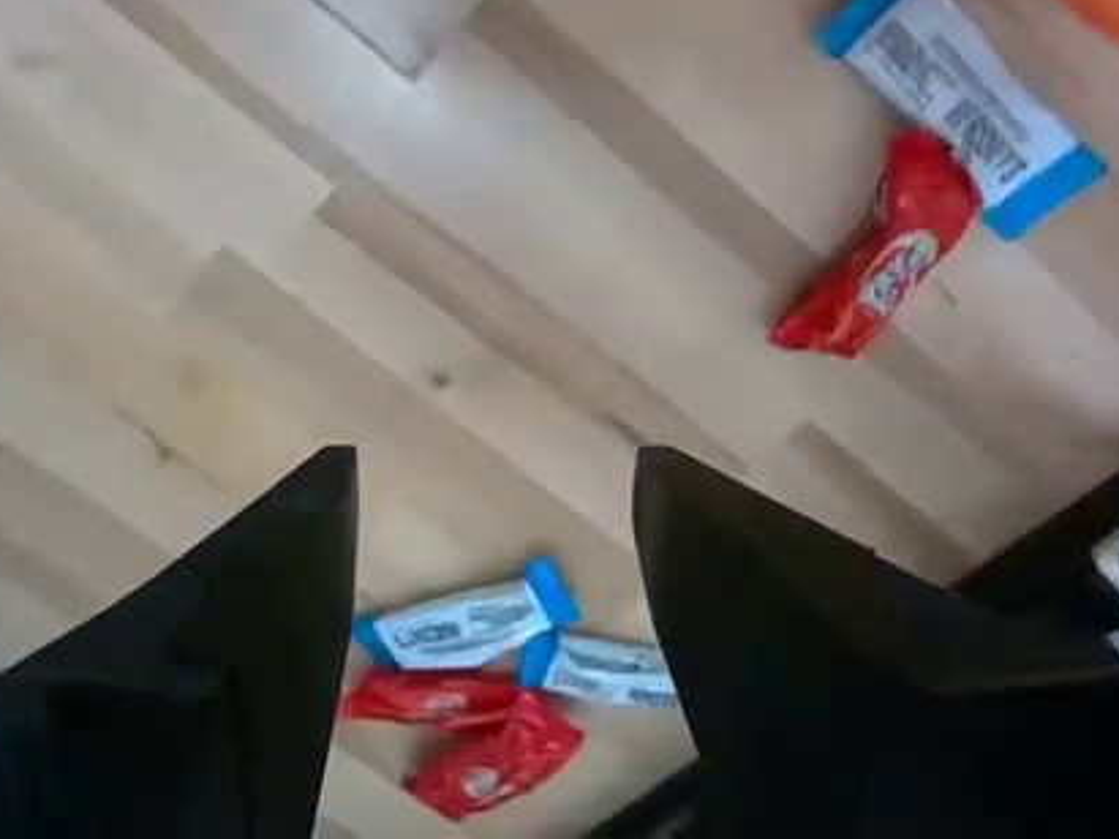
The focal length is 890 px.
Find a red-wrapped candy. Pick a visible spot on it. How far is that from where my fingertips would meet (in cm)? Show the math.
Where the fingertips would meet: pixel (519, 497), depth ≈ 10.9 cm
Red-wrapped candy: pixel (924, 208), depth ≈ 26.6 cm
Ahead = object depth − fingertip depth = 26.6 − 10.9 = 15.7 cm
Right of the fingertips ≈ 13.7 cm
Down from the fingertips ≈ -6.0 cm
Distance = √(ahead² + right² + down²) = √(15.7² + 13.7² + (-6.0)²) = 21.7 cm
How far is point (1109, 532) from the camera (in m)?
0.312
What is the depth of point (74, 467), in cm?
37.0
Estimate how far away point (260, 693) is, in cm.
6.0
